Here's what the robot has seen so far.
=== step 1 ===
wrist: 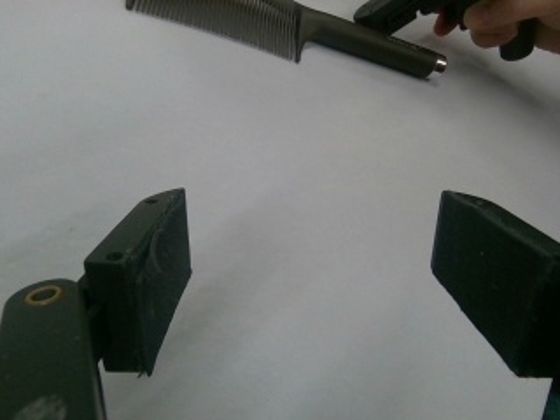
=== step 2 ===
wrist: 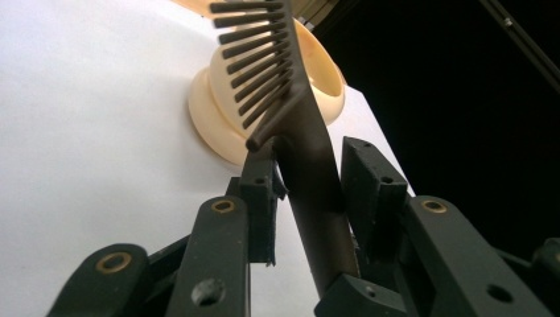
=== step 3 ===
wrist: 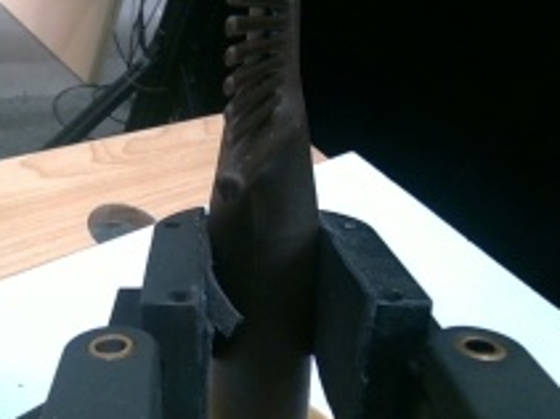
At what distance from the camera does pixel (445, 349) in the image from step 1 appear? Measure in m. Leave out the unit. 0.170
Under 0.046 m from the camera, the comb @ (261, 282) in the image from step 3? No.
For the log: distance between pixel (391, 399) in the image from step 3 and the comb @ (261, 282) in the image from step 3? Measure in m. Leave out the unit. 0.027
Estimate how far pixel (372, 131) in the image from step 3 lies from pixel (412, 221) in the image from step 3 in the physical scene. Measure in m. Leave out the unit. 0.828
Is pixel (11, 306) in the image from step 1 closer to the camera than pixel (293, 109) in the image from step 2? Yes.
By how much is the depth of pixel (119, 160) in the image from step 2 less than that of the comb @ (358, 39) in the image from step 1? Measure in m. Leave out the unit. 0.076
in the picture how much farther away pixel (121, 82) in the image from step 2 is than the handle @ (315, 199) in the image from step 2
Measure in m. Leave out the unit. 0.113
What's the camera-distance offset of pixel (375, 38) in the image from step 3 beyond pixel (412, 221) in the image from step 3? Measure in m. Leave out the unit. 0.749
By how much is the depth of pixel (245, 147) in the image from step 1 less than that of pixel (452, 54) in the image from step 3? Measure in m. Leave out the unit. 0.957
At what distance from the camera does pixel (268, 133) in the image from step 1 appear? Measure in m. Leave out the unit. 0.199
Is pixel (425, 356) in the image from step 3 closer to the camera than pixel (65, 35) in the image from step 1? Yes.
